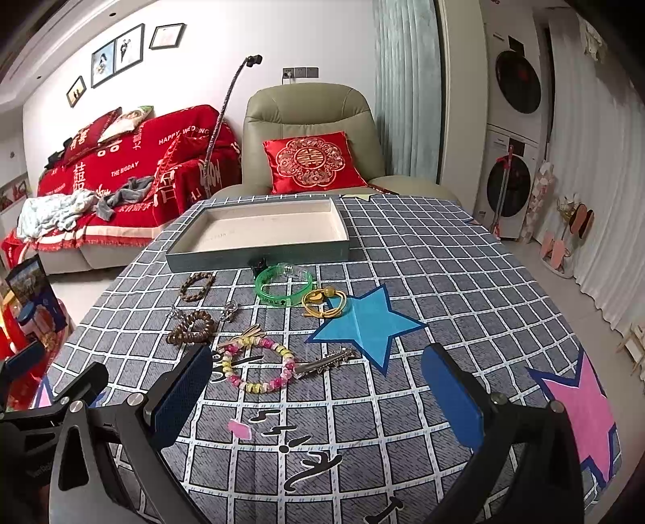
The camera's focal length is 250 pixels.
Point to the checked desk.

(403, 258)

